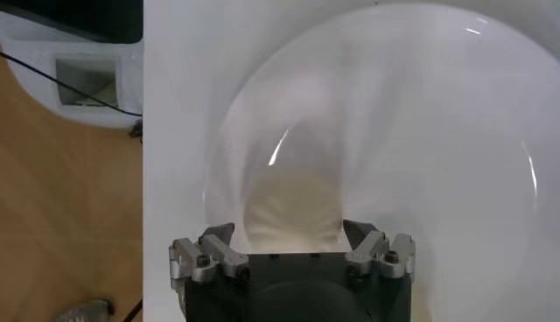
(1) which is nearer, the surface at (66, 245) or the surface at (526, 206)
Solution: The surface at (526, 206) sits closer.
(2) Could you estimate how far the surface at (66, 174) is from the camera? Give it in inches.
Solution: It's 42 in away.
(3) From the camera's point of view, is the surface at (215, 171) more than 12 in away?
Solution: no
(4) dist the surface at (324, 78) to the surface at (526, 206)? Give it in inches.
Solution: 8 in or so.
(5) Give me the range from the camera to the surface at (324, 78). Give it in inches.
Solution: Somewhere near 9 in.
